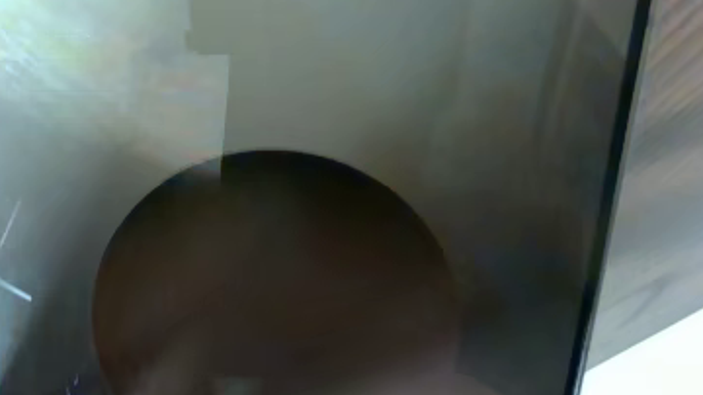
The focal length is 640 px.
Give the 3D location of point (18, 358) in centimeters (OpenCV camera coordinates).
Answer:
(-4.2, 2.0, 7.5)

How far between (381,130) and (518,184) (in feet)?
0.059

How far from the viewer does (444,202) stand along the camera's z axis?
0.078 meters

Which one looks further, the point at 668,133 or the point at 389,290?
the point at 668,133

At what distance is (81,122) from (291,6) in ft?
0.089

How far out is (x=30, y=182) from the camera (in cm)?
7.2

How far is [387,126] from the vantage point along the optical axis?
7.5 centimetres

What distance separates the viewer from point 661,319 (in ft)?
1.957

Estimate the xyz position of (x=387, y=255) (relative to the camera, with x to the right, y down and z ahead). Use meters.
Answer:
(0.004, 0.007, 0.078)

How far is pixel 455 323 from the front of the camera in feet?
0.265

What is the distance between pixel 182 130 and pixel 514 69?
0.038 m

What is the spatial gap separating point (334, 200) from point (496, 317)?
2.6 cm

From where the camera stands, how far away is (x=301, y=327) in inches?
3.08

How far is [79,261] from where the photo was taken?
0.074 metres

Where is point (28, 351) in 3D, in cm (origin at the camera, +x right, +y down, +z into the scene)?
(-4.1, 1.9, 7.5)

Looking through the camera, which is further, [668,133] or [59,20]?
[668,133]

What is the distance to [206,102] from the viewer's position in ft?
0.237

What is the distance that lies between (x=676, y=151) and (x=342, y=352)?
0.310 meters

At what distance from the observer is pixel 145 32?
0.070 m
